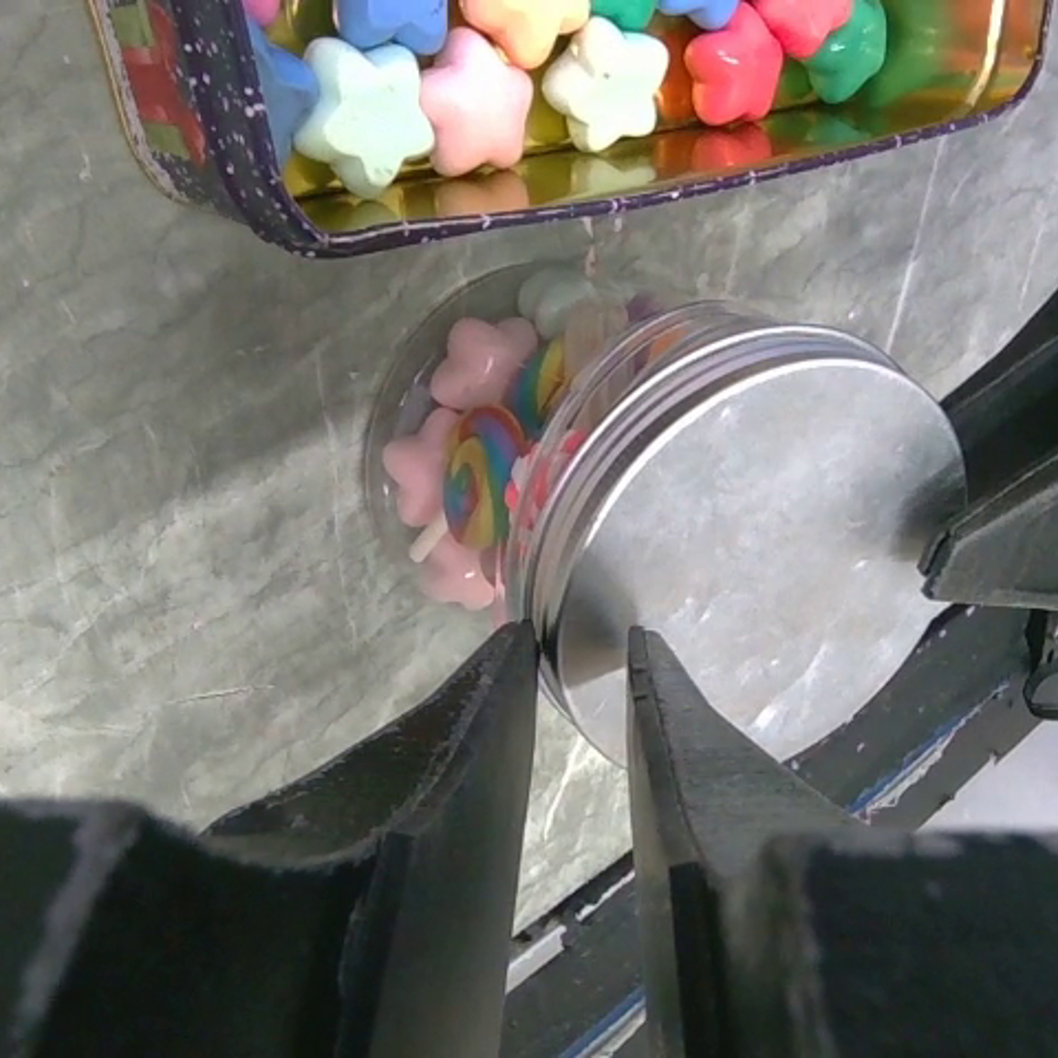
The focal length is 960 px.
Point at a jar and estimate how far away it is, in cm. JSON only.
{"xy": [688, 474], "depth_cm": 14.4}
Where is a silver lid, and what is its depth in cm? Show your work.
Pixel: (754, 497)
Edge pixels: (586, 734), (899, 373)
Size in pixels = √((899 - 586)² + (734 - 373)²) = 478 px
Physical size ≈ 7.7 cm
Depth = focal length × physical size / size in pixels = 960 × 7.7 / 478 = 15.5 cm
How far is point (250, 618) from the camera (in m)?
0.187
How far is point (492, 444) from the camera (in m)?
0.165
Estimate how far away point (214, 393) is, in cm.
16.7
